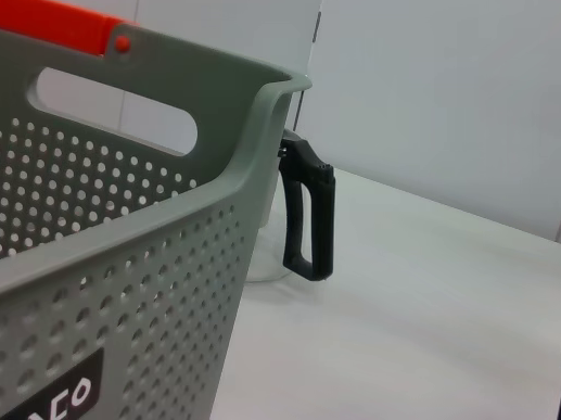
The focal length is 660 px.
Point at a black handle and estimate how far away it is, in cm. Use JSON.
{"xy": [300, 164], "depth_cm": 50.2}
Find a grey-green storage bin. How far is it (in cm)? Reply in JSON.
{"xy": [114, 312], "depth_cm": 20.6}
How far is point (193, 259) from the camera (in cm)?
25.1
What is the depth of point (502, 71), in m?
0.858
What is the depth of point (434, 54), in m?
0.883
